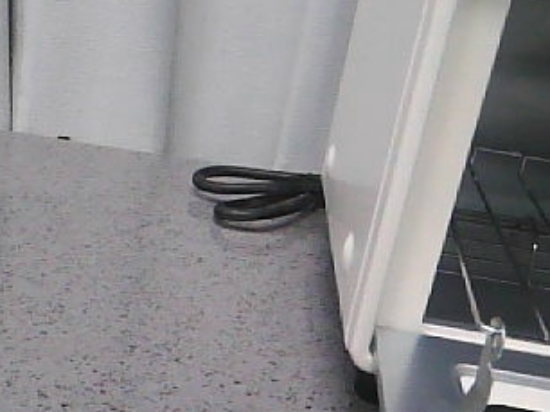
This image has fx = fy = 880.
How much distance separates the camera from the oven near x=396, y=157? The estimated depth of the oven near x=396, y=157 from the camera is 31.7cm.
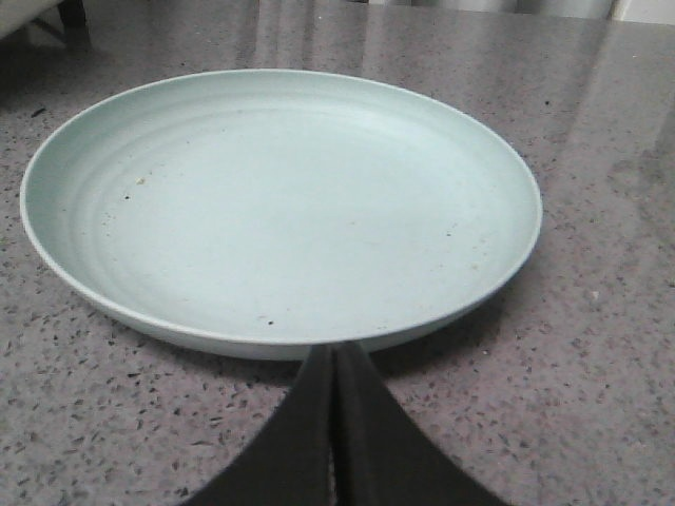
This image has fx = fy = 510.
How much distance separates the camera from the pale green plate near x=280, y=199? The estimated depth of the pale green plate near x=280, y=199 from the camera is 23.7cm.
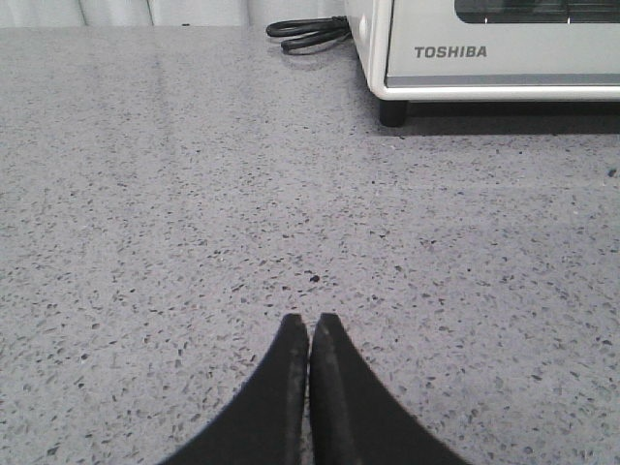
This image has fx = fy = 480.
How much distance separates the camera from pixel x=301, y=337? The estimated depth of pixel x=301, y=337 from the camera is 9.8cm.
